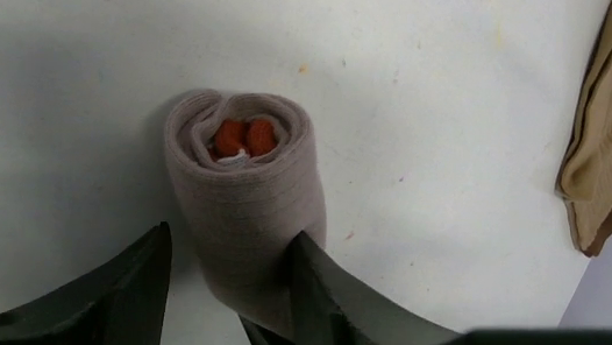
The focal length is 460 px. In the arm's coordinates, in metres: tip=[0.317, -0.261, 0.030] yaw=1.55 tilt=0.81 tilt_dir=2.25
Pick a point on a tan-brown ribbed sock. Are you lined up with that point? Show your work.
Tan-brown ribbed sock: at (589, 184)
Spot straight below the gripper: (229, 239)
Offset right in the image ~ 0.379 m
Offset up in the image ~ -0.074 m, ignoring height (the point only appears above the landing spot because of the viewpoint)
Image right, in the arm's axes = (cos(yaw), sin(yaw)) = (cos(1.55), sin(1.55)) = (0.021, 1.000)
Image up, in the arm's axes = (-sin(yaw), cos(yaw)) = (-1.000, 0.021)
Move = offset right * image right + offset up * image up = 0.379 * (0.021, 1.000) + (-0.074) * (-1.000, 0.021) = (0.082, 0.377) m
Target = tip + move = (0.317, -0.261) + (0.082, 0.377) = (0.399, 0.116) m
Length of the move = sqrt(0.082**2 + 0.377**2) = 0.386 m
Lined up (within 0.02 m)? 0.386 >= 0.02, so no
